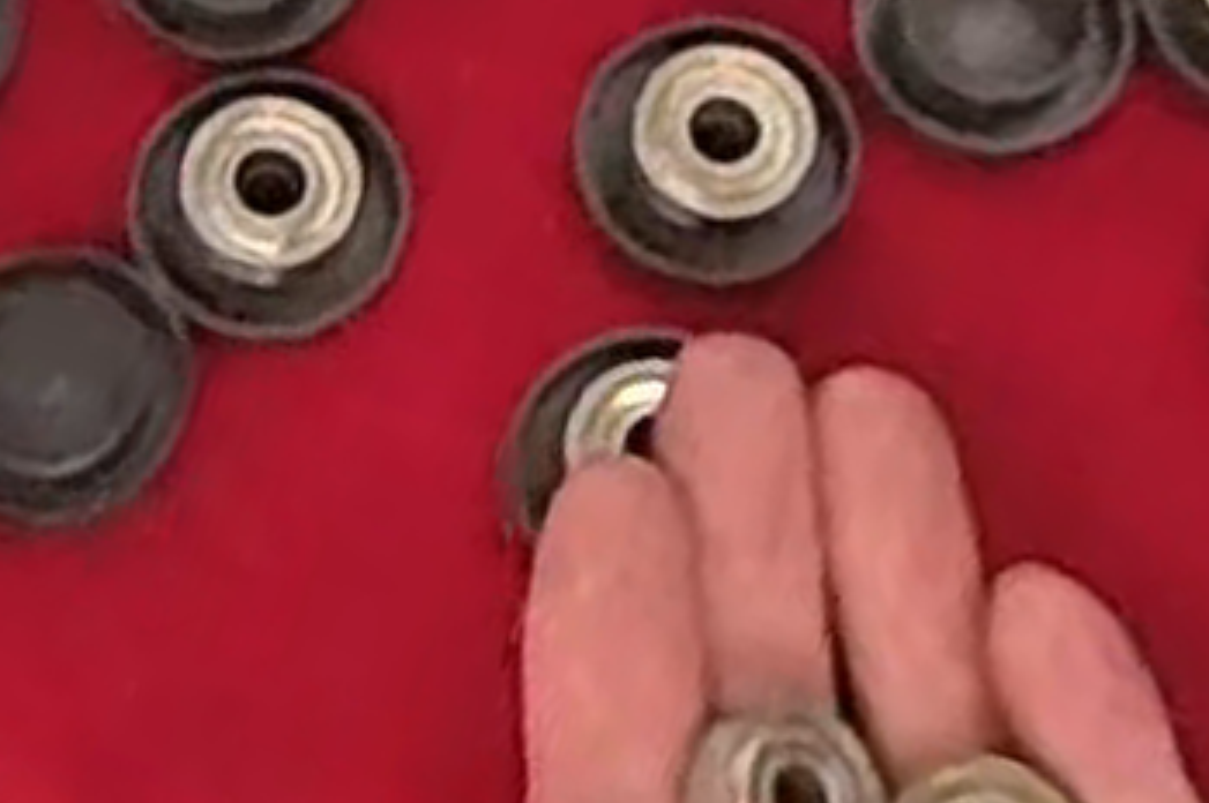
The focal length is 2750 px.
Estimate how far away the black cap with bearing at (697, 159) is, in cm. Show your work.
Edges: (571, 159), (857, 159)
Real span: about 3.5 cm
Span in the image = 857 - 571 = 286 px
Depth = focal length * real span / span in the image = 2750 * 3.5 / 286 = 33.7 cm
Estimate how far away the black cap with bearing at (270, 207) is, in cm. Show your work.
Edges: (129, 207), (412, 207)
Real span: about 3.4 cm
Span in the image = 412 - 129 = 283 px
Depth = focal length * real span / span in the image = 2750 * 3.4 / 283 = 33.0 cm
